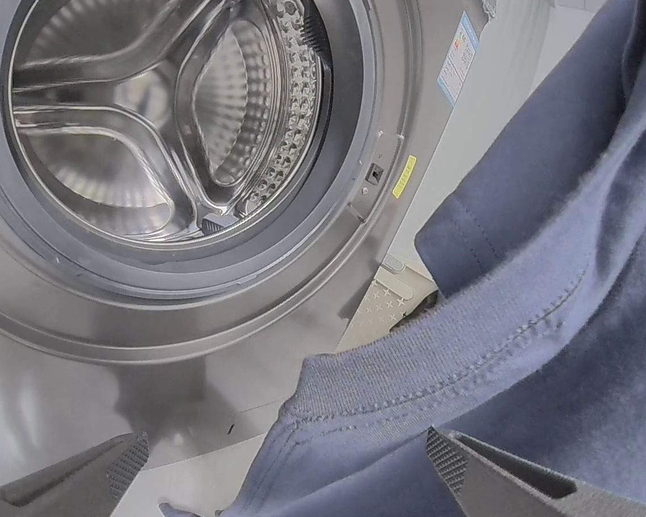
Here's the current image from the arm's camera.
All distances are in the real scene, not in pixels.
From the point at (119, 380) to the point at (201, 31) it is 49.5 cm.
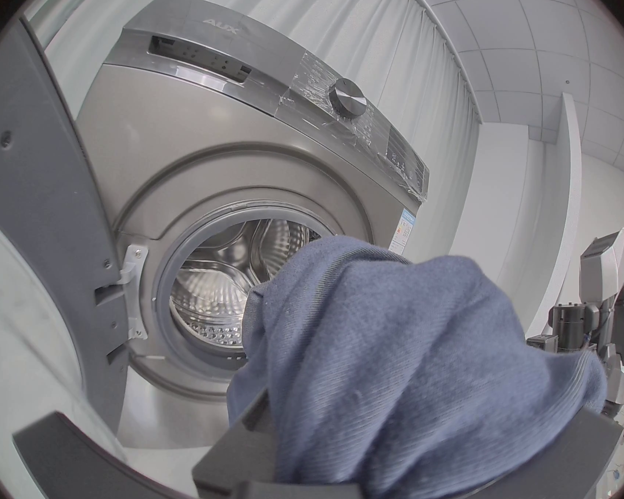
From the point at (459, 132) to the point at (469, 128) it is 53.0 cm.
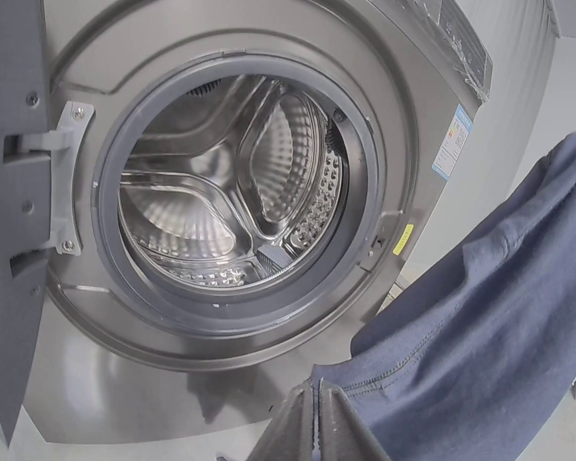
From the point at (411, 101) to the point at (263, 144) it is 33.3 cm.
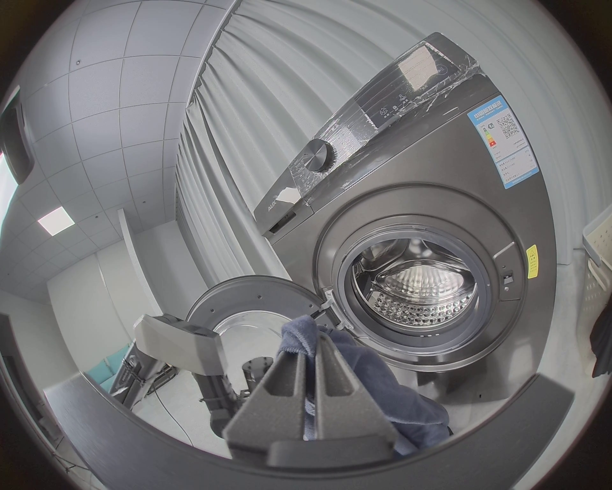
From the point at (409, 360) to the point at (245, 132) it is 157.7 cm.
